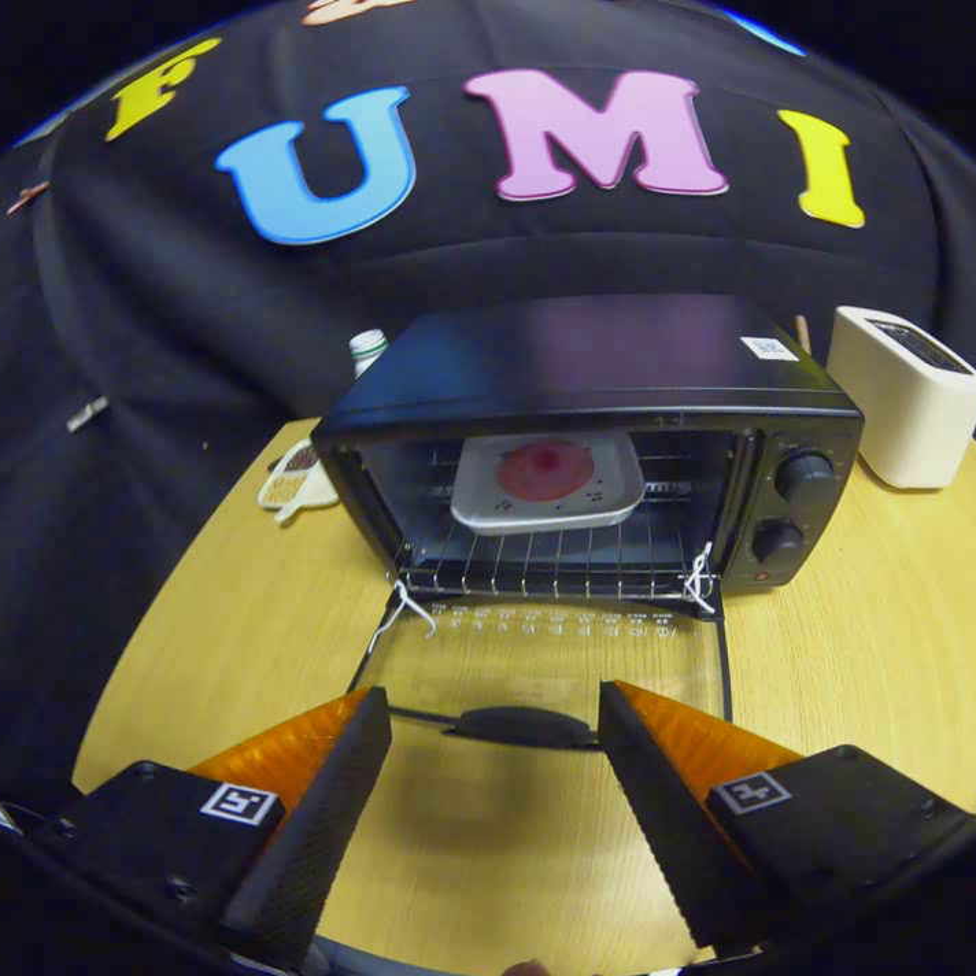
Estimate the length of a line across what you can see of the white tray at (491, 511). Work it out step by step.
True size ≈ 14.8 cm
Edge pixels: (454, 488), (643, 477)
Size in the image = √((643 - 454)² + (488 - 477)²) = 189 px
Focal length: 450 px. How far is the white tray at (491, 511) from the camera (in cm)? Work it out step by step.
Distance = focal length × true size / size in the image = 450 × 14.8 / 189 = 35.2 cm
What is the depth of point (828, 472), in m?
0.191
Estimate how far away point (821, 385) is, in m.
0.194
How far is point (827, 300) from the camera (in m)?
0.537
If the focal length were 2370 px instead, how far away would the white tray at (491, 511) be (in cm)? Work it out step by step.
Distance = focal length × true size / size in the image = 2370 × 14.8 / 189 = 185.6 cm
